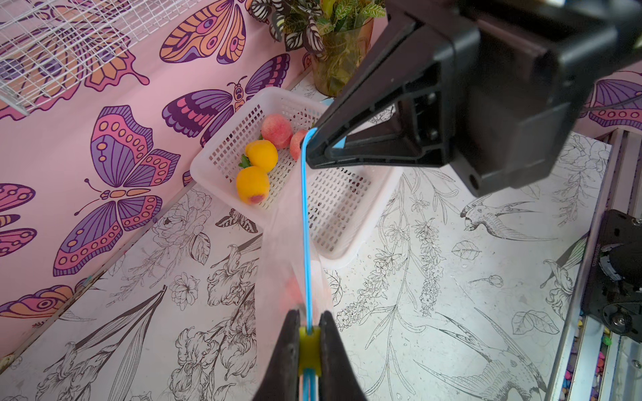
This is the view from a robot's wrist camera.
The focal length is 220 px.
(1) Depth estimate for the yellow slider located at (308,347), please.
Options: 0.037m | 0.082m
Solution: 0.082m
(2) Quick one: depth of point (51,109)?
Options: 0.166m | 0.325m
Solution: 0.325m
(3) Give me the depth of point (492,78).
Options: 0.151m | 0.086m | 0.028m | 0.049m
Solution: 0.086m
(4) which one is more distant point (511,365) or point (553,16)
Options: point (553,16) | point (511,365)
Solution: point (511,365)
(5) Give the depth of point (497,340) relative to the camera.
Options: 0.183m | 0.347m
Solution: 0.347m
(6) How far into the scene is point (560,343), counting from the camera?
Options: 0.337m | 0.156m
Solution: 0.337m
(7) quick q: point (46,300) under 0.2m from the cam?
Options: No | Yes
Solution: No
